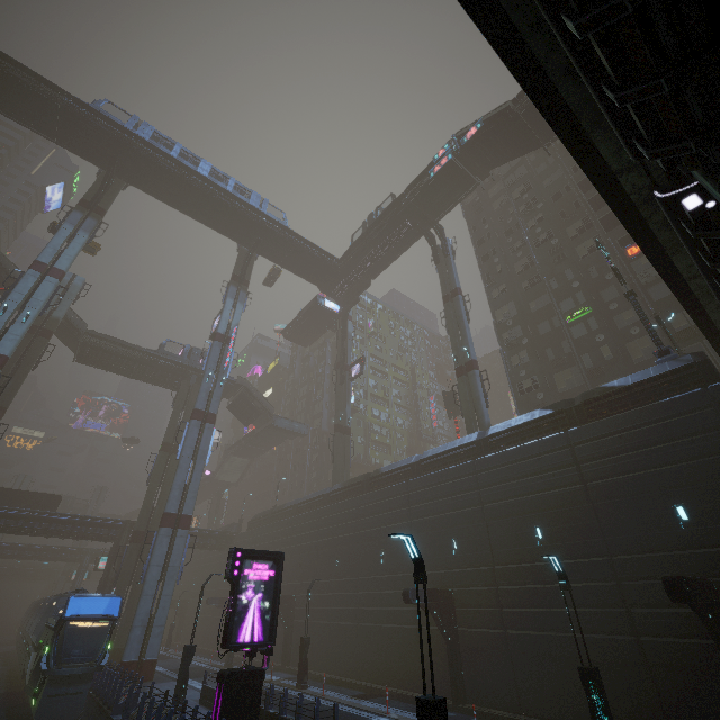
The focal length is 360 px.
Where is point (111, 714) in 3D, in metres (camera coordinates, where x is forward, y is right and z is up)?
(16.47, -11.35, -16.24)

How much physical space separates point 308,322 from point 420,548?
1554 inches

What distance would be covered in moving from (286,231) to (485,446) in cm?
3423

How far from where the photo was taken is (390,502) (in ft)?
90.4

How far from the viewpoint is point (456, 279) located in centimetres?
3766

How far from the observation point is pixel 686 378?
1641 cm

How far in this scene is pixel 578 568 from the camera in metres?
16.7

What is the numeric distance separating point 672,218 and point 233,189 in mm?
42514

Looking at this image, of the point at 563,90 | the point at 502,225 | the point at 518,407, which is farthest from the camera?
the point at 502,225

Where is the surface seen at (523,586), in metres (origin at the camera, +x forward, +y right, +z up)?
(18.28, 8.31, -11.51)

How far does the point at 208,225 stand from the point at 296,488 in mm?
41088

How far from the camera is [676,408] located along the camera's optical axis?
52.3ft

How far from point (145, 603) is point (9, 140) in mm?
101608

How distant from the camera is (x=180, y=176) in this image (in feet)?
123

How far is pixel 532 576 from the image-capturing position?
18.1 meters

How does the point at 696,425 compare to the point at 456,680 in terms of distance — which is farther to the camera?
the point at 456,680

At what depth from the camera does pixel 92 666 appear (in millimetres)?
17984

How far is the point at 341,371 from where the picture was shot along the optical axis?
47031mm

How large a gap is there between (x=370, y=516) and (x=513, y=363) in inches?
772

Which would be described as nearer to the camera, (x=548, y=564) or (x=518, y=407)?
(x=548, y=564)

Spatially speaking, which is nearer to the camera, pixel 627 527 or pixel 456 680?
pixel 627 527

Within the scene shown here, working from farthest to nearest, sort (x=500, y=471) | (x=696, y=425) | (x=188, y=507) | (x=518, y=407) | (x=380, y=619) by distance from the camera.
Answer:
(x=518, y=407), (x=188, y=507), (x=380, y=619), (x=500, y=471), (x=696, y=425)

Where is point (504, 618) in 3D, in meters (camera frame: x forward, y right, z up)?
(18.42, 7.40, -13.21)
